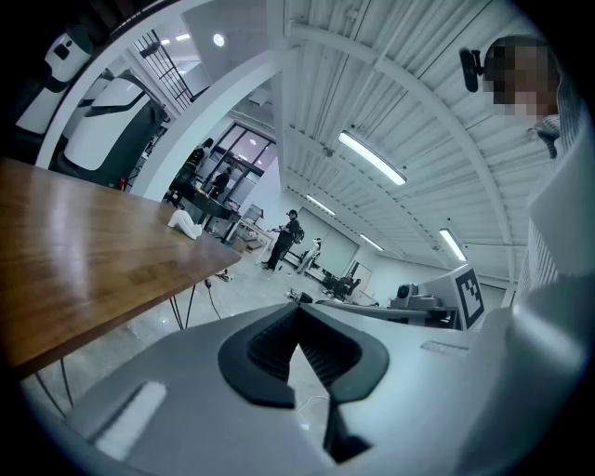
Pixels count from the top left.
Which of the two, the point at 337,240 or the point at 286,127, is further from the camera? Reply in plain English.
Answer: I'd go with the point at 337,240.
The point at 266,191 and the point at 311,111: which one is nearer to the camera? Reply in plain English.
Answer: The point at 311,111 sits closer.
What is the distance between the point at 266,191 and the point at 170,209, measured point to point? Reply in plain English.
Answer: Roughly 4.66 meters in a straight line.
